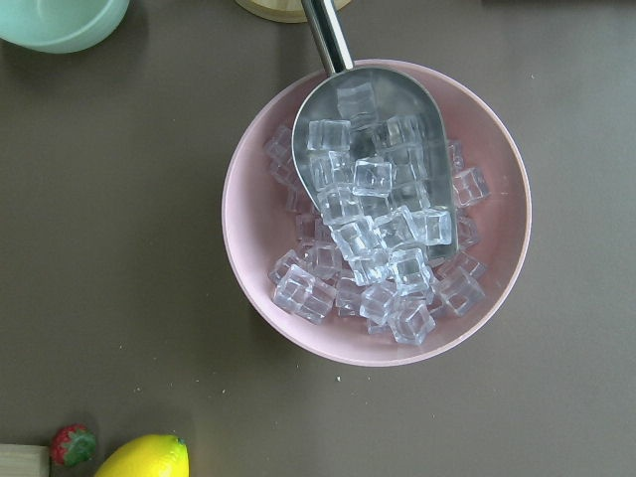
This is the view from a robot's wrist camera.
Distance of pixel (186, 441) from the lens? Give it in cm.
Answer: Maybe 39.0 centimeters.
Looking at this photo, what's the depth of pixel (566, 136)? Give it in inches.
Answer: Estimated at 15.3 inches.
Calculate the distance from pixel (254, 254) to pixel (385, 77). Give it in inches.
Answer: About 5.9 inches, straight-line.
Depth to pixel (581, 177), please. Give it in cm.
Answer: Its depth is about 38.7 centimeters.
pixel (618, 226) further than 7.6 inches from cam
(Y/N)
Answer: Y
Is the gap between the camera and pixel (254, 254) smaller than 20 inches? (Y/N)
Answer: Y
